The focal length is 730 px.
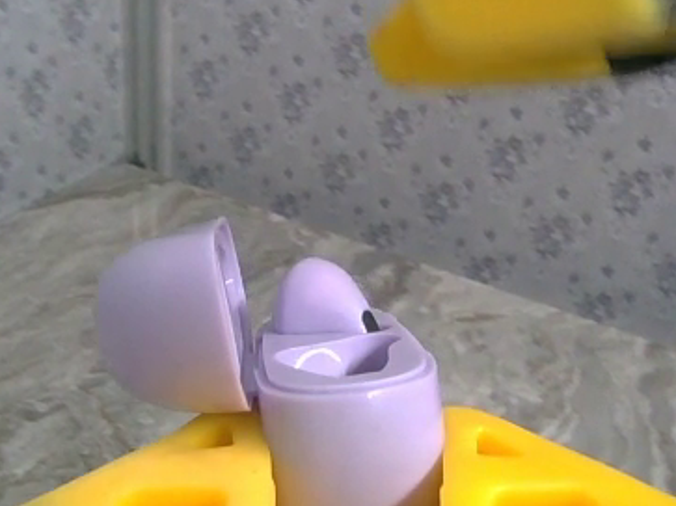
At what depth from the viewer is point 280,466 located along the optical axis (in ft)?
0.254

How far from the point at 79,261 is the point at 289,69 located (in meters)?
0.287

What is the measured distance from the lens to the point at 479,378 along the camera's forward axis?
562 mm

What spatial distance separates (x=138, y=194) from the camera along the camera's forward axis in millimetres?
761

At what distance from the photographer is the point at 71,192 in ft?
2.457

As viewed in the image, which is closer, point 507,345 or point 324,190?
point 507,345

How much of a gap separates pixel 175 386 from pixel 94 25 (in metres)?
0.756

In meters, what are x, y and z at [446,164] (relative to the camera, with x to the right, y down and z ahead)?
(0.107, -0.089, 0.721)

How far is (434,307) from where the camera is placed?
25.08 inches

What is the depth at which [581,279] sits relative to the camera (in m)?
0.708

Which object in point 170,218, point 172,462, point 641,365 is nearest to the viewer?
point 172,462

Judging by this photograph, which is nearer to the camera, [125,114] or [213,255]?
[213,255]

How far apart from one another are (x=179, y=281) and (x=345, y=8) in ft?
2.189

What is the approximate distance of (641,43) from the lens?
0.107 metres

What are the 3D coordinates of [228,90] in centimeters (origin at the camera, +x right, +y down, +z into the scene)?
(-12.2, -18.1, 80.0)

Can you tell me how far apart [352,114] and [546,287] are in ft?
0.855

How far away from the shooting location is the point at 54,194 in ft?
2.437

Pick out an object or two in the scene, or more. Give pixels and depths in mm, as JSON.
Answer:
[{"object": "open lilac case", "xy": [347, 449], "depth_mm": 75}]
